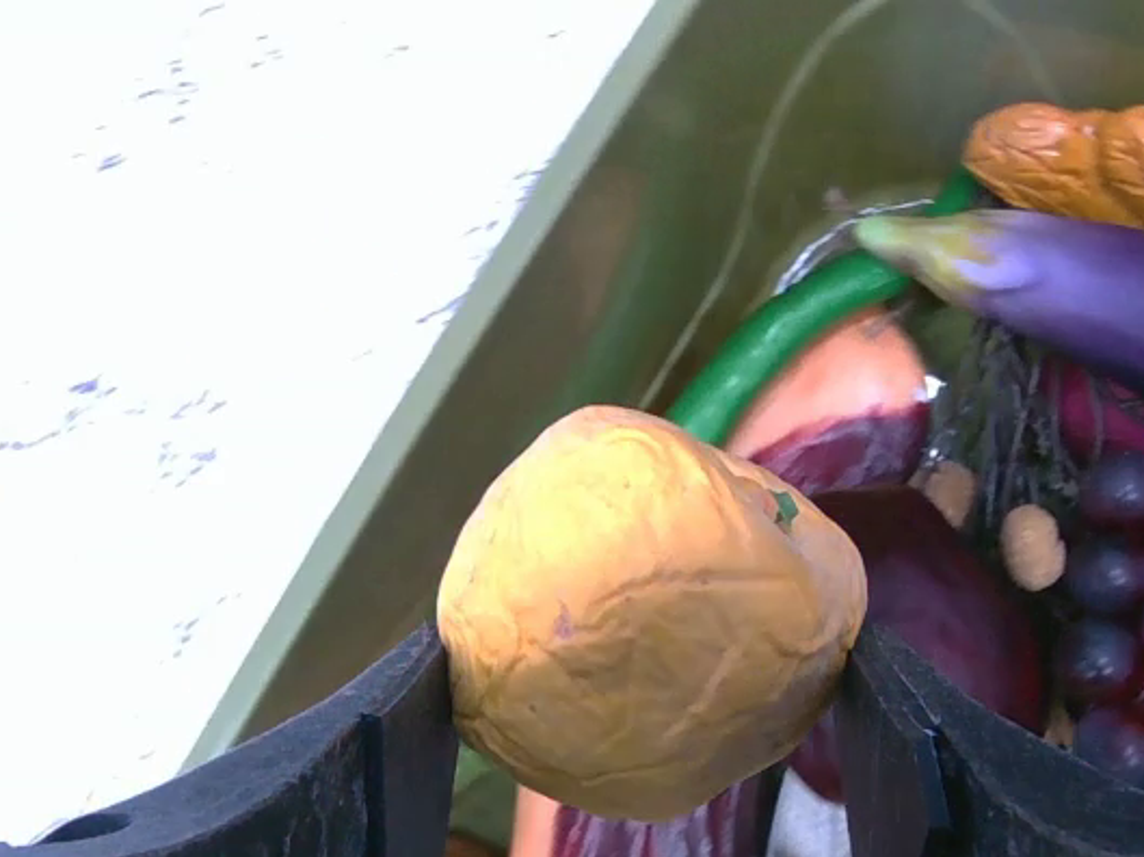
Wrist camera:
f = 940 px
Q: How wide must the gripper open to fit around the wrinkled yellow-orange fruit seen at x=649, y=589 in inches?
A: roughly 2.2 inches
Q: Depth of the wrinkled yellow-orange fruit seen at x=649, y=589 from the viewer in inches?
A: roughly 4.4 inches
